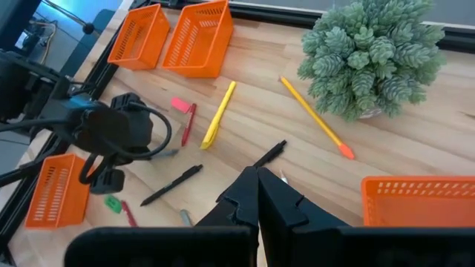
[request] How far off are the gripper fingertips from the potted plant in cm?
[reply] approx 18.3 cm
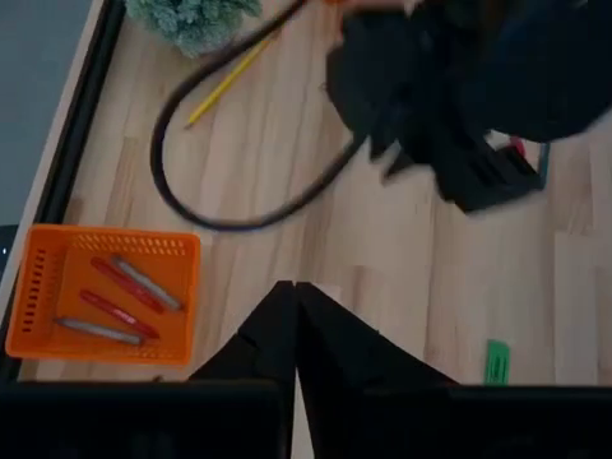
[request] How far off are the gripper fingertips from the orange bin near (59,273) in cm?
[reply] approx 35.7 cm
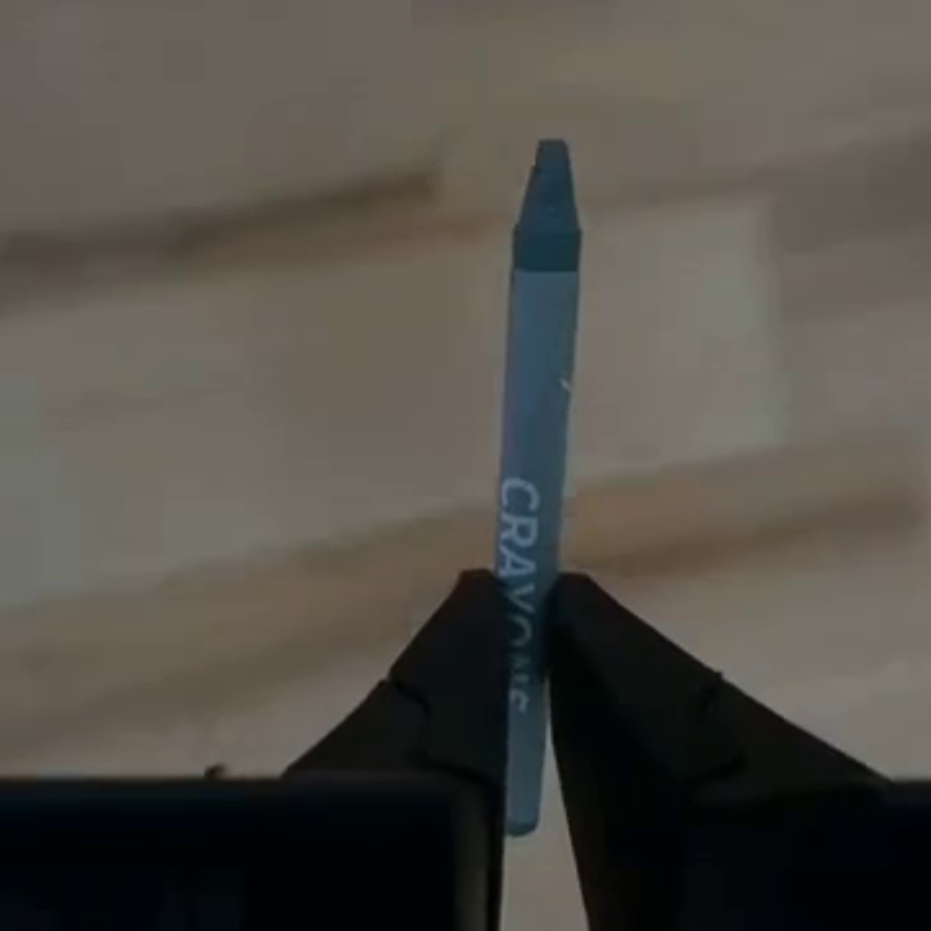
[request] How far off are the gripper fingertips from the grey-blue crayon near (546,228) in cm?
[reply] approx 4.9 cm
